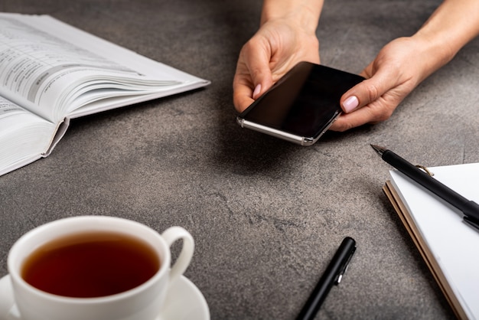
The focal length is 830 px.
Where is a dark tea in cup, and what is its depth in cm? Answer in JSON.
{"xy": [90, 264], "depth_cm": 51.6}
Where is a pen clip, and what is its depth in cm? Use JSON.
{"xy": [344, 267], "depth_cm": 60.0}
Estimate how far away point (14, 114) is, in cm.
70.2
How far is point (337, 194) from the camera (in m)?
0.674
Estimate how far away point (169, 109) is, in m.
0.793
